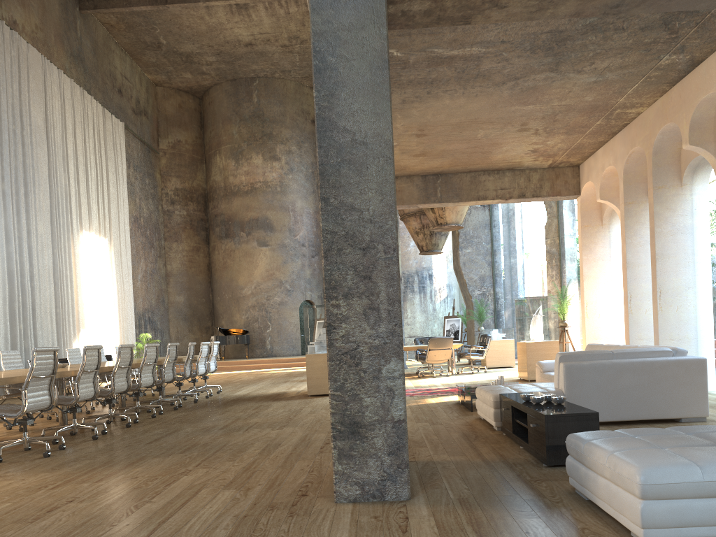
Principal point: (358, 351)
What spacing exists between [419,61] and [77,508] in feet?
17.8

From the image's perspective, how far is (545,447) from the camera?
13.9ft

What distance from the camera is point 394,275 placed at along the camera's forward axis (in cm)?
356

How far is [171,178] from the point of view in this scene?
25.2m

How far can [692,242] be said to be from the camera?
8252 mm

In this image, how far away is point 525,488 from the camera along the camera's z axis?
3.72 metres

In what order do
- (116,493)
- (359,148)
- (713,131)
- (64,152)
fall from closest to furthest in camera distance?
(359,148) → (116,493) → (713,131) → (64,152)

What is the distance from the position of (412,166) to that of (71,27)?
13421mm

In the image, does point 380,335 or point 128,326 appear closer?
point 380,335

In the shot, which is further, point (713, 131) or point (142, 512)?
point (713, 131)

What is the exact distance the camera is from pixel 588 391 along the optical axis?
585 centimetres

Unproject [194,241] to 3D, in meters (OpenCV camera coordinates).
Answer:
(-6.87, -4.63, 25.85)

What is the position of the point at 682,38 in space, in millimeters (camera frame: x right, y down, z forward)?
(3309, -3200, 6273)

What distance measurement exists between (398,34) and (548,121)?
3.53 m

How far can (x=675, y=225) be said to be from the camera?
27.1 ft

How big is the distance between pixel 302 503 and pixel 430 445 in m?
1.93

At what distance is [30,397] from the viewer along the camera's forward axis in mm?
5703

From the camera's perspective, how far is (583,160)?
10.7m

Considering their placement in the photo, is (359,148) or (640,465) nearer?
(640,465)

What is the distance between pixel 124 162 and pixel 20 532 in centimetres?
2012

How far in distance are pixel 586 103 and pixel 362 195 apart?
579cm

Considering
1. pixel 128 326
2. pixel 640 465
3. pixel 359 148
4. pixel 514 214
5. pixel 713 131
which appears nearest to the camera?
pixel 640 465

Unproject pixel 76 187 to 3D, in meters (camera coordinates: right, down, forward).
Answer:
(-7.95, -4.65, 17.35)
